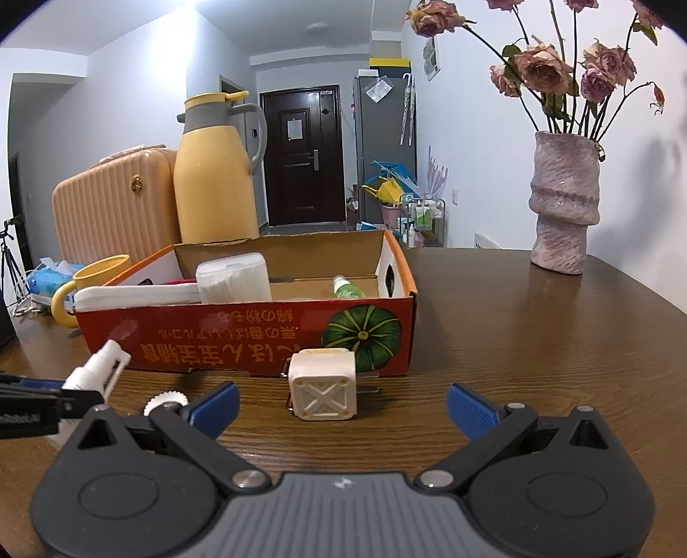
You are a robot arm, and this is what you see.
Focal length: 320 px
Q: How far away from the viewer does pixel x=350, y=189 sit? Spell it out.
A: One hundred seventy-one inches.
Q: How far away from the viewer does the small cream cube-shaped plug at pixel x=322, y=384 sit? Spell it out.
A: Eight inches.
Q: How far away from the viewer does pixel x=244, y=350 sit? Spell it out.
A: Ten inches.
